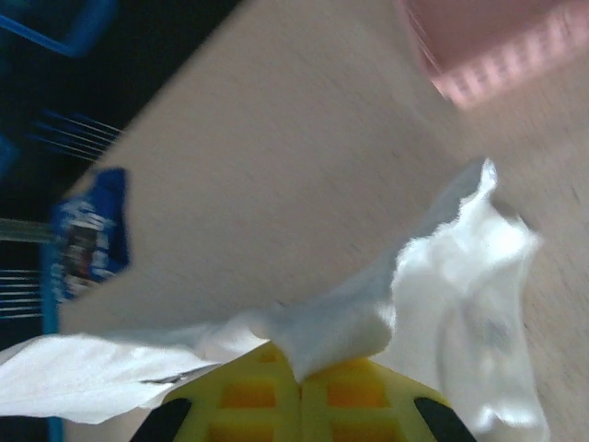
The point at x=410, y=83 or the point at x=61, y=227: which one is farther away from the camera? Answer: the point at x=61, y=227
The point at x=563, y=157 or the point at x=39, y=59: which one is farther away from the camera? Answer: the point at x=39, y=59
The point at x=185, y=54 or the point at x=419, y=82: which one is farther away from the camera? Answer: the point at x=185, y=54
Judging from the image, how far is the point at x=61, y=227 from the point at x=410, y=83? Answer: approximately 73 cm
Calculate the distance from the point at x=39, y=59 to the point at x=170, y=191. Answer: approximately 27 cm
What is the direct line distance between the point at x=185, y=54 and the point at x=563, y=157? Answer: approximately 54 cm
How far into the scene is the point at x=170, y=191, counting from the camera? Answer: approximately 59 cm
